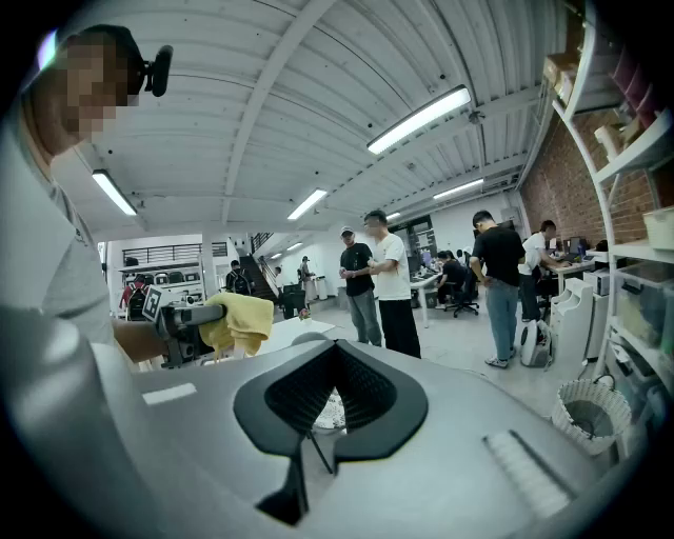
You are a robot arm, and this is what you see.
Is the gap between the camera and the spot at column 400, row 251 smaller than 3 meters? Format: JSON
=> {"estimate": true}
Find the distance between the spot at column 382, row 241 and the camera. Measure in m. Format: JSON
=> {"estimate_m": 1.53}
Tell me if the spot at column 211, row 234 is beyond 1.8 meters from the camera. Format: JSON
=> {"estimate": true}
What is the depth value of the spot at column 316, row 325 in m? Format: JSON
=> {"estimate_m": 1.34}
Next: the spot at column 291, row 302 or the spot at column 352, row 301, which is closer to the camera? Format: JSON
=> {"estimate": "spot at column 352, row 301"}
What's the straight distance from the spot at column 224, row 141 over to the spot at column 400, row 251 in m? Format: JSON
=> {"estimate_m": 2.29}
